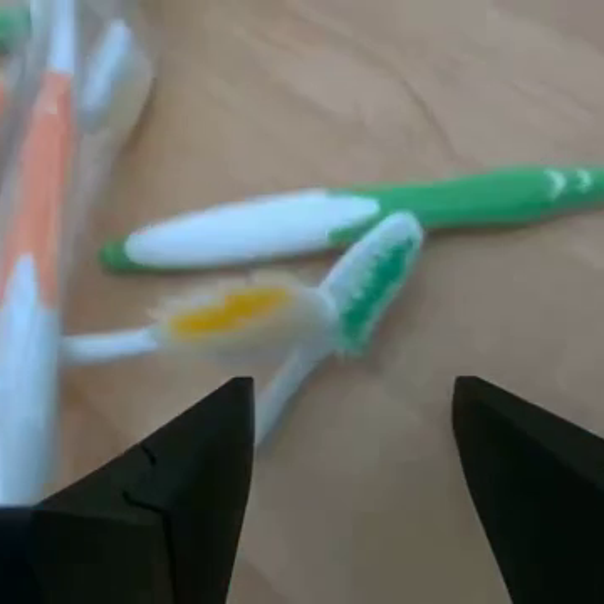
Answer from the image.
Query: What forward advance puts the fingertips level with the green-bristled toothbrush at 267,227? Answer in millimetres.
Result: 26mm
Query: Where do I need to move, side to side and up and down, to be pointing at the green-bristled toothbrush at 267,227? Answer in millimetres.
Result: Left: 18mm, up: 29mm
